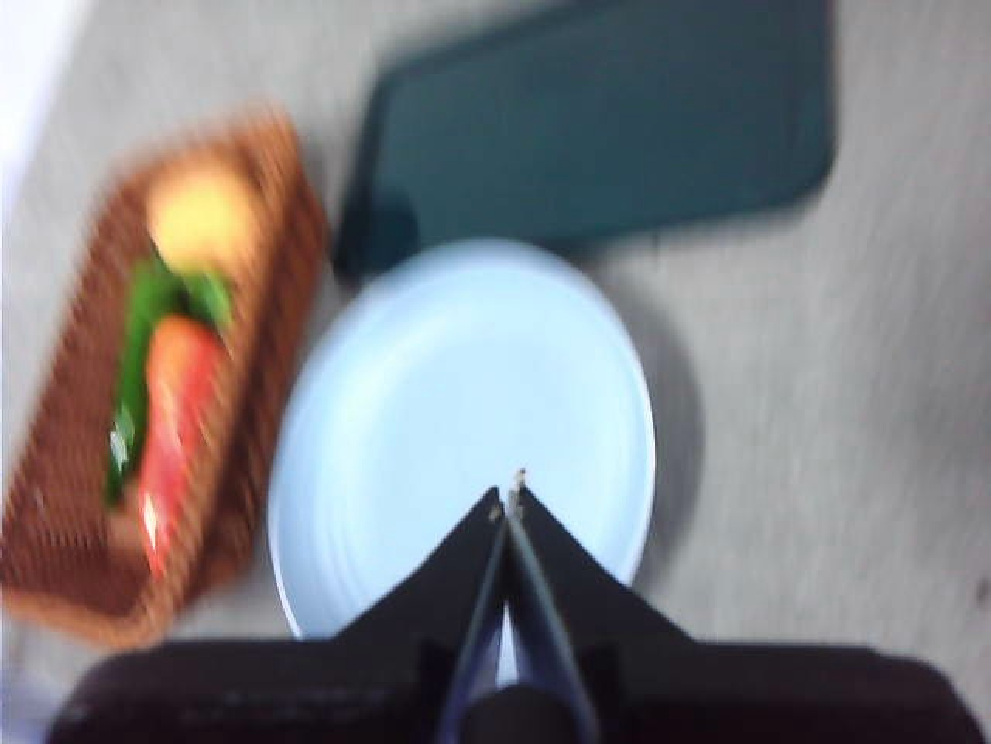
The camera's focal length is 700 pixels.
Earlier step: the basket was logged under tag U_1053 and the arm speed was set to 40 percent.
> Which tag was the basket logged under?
U_1053
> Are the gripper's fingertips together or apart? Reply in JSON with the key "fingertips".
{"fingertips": "together"}
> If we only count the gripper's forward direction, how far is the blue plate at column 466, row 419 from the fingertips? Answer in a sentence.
The forward offset of the blue plate at column 466, row 419 from the gripper's fingertips along the approach axis is 19.1 centimeters.
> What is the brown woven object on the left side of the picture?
A wicker basket
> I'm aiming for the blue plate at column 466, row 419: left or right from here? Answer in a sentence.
To line up with the blue plate at column 466, row 419, the gripper must shift left.
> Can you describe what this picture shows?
A blurry view from above shows a black gripper over a pale round plate, with a dark green rectangular item behind it and a woven basket of colorful produce to the left, all on a grey surface.
